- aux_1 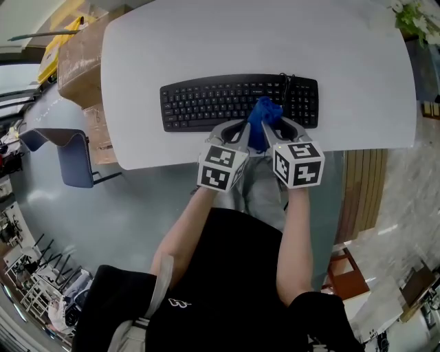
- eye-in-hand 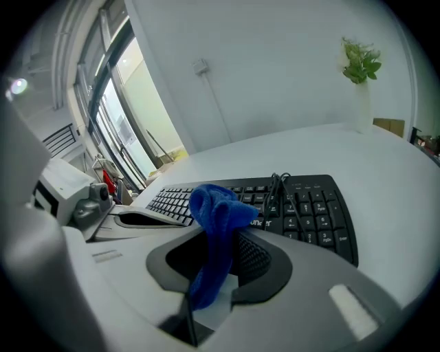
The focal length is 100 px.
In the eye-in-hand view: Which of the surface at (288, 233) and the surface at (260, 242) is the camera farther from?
the surface at (288, 233)
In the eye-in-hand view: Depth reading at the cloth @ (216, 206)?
93 mm
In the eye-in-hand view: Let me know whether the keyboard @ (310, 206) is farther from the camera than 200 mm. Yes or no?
no
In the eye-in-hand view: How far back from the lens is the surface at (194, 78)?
501 mm
